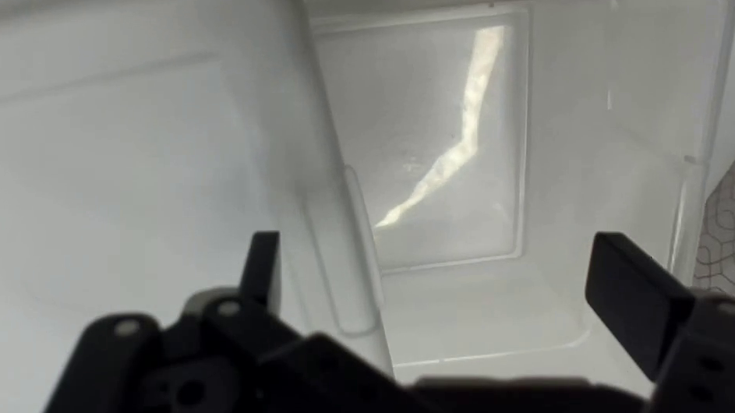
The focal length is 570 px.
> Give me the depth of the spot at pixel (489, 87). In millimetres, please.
Somewhere near 307 millimetres.
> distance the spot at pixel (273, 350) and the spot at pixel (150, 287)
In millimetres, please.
The distance is about 122 millimetres.
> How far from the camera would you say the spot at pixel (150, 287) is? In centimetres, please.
20.1 centimetres.
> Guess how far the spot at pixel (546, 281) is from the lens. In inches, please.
It's 14.3 inches away.
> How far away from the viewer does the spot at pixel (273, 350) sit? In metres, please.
Close to 0.097 metres.
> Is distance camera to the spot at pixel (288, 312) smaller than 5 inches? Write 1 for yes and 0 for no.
0
